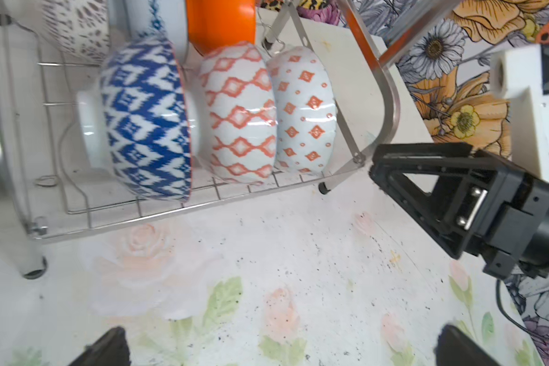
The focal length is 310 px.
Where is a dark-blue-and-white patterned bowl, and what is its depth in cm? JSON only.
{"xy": [138, 138], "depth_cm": 18.1}
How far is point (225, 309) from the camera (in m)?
0.296
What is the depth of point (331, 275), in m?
0.374
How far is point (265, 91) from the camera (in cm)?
22.4
